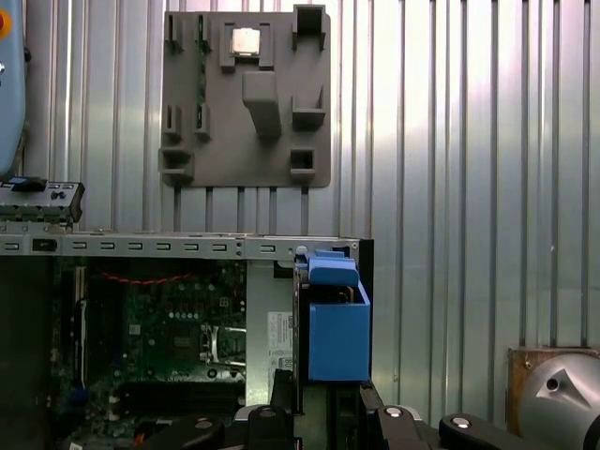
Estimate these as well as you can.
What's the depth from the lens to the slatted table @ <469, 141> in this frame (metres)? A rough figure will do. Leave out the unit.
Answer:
0.46
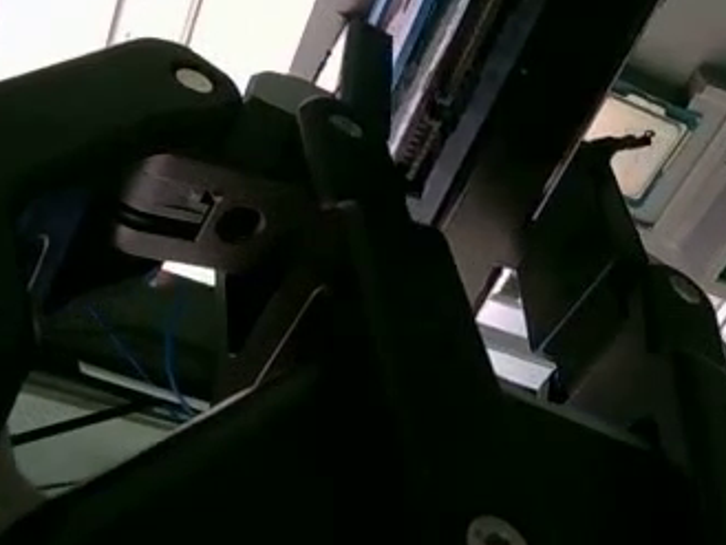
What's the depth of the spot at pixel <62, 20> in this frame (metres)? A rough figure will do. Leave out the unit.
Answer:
0.27
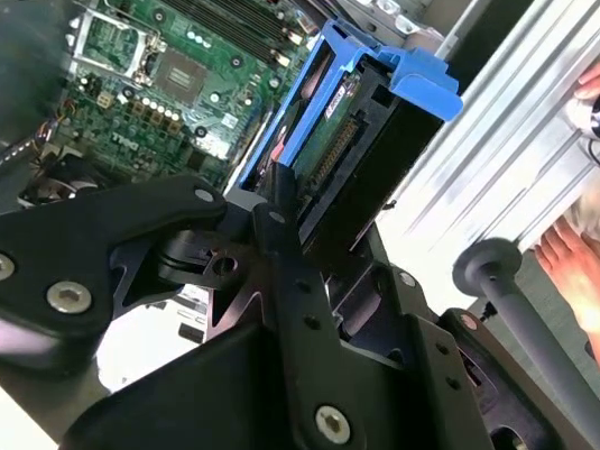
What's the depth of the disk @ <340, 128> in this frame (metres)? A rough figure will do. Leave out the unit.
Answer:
0.13
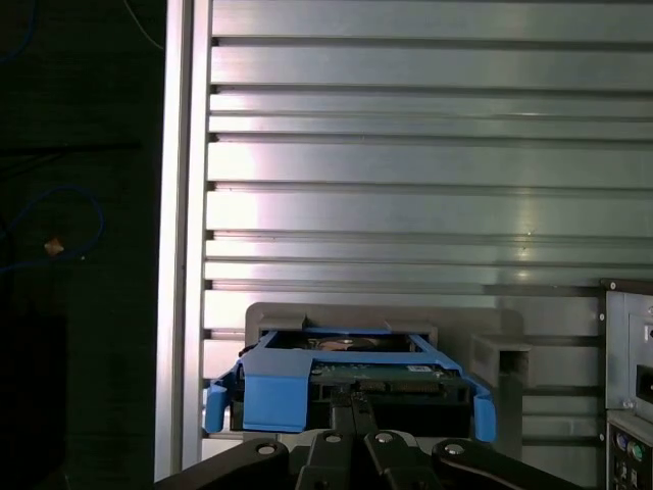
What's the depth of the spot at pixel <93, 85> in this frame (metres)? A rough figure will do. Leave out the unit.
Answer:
1.13
